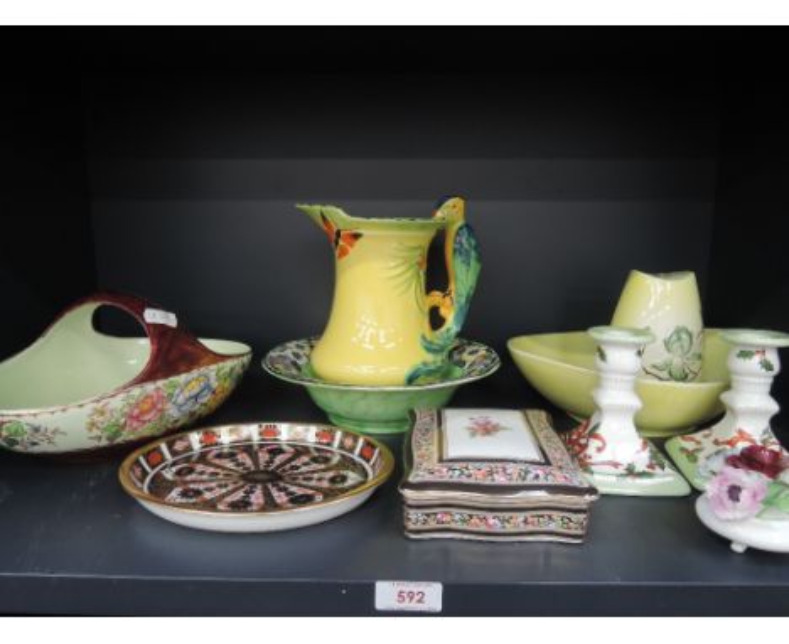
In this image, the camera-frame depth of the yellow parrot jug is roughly 1068 mm.
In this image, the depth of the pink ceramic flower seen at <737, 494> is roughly 823 mm.
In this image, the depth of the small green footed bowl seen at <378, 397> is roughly 1035 mm.
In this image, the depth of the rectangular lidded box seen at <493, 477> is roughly 857 mm.
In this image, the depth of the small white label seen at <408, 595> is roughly 811 mm.
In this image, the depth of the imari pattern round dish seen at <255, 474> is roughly 962 mm.
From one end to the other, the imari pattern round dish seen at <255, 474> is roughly 238 mm.
